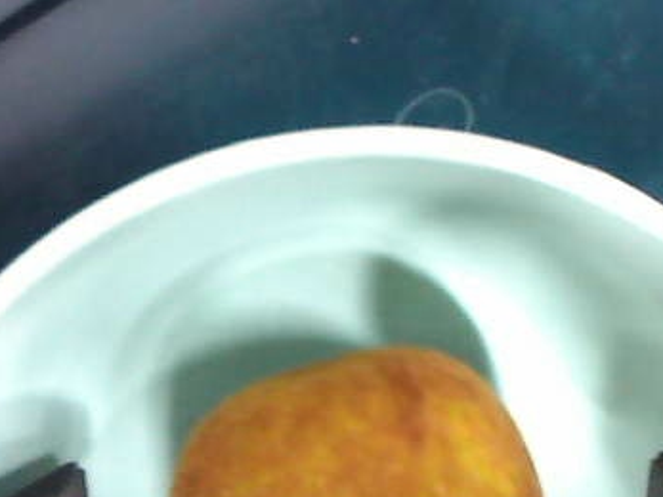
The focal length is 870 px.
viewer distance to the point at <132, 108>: 0.158 meters
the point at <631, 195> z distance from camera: 0.102 meters
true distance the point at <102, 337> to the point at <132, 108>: 0.046 meters
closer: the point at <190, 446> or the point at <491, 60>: The point at <190, 446>
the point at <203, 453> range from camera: 0.123 meters
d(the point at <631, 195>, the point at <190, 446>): 0.072 meters
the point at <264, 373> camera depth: 0.152 meters
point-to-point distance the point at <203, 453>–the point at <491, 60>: 0.086 meters
